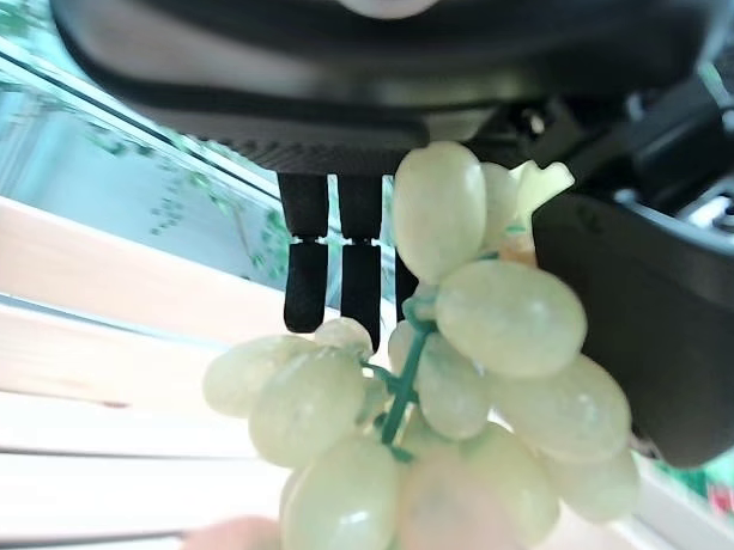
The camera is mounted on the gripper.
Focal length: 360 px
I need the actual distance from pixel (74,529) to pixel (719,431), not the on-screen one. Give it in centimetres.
Roughly 25.2 centimetres.
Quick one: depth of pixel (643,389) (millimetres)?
69 millimetres or so.
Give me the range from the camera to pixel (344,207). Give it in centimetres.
The camera is 12.8 centimetres from pixel (344,207).
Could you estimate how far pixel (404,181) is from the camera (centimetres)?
Approximately 7.1 centimetres.
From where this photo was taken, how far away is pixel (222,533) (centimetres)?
10.8 centimetres from the camera.
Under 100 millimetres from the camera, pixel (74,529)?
no
